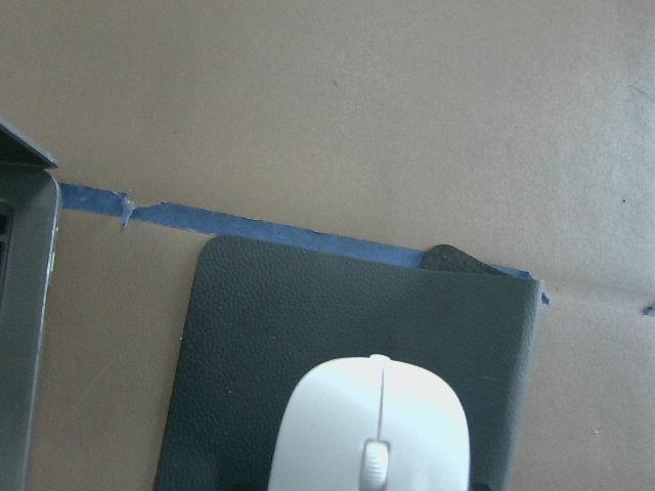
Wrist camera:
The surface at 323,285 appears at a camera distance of 20.0cm.
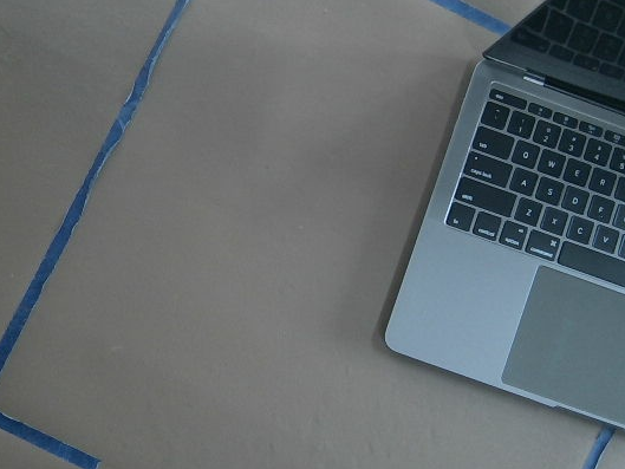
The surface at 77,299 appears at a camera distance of 37.0cm.
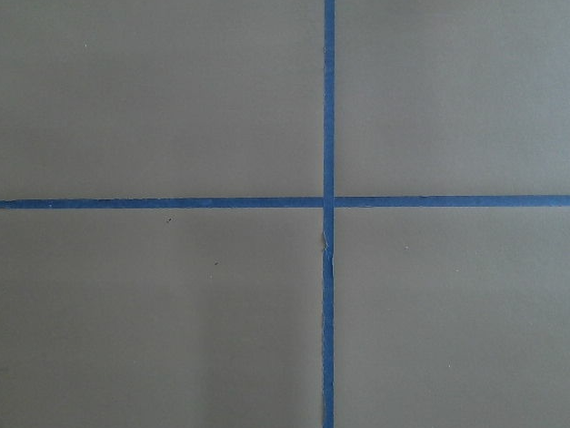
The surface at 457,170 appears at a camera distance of 39.4cm.
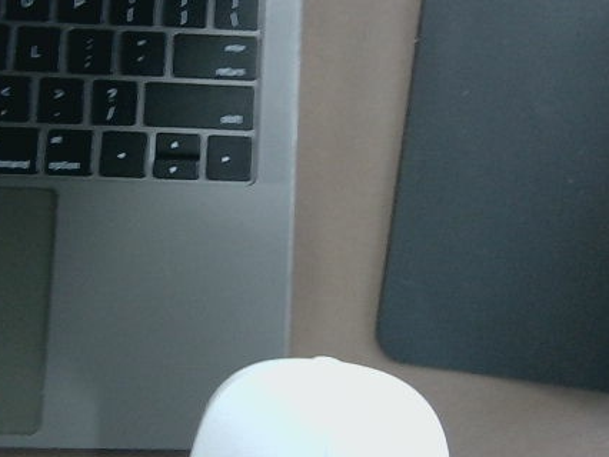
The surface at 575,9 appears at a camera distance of 26.9cm.
